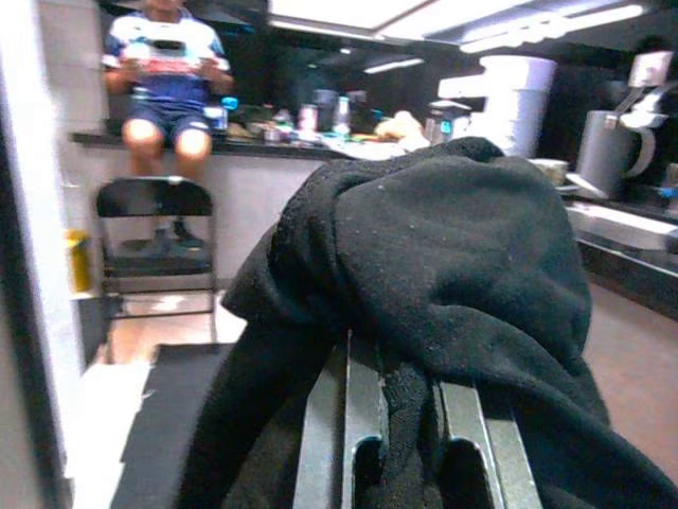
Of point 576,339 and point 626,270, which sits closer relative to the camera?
point 576,339

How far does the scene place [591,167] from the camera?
1115 millimetres

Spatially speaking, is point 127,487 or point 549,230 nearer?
point 549,230

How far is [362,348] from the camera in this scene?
8.2 centimetres

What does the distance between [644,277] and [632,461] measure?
643mm

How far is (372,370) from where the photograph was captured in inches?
3.05

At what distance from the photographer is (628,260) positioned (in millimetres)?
629

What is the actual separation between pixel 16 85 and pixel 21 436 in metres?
0.666

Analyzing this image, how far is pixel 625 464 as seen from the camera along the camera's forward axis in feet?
0.278

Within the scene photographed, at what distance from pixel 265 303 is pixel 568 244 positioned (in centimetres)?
7.8

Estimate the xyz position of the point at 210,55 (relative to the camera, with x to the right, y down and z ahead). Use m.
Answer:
(-0.518, -0.777, 1.676)

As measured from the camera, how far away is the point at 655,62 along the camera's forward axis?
3.366ft

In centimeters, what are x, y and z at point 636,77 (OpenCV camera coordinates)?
(71.7, -43.3, 105.0)

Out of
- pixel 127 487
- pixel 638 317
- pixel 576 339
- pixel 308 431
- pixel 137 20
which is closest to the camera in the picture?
pixel 308 431

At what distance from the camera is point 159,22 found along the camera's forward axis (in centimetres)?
160.3

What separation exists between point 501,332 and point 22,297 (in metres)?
0.970

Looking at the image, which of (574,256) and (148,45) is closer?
(574,256)

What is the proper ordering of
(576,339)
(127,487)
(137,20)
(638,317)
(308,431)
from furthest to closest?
(137,20), (127,487), (638,317), (576,339), (308,431)

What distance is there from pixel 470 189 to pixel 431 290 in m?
0.037

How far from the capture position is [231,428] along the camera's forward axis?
0.104 metres

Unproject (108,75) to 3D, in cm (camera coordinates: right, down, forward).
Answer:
(-87.9, -67.0, 160.6)

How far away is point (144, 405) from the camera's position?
4.184ft
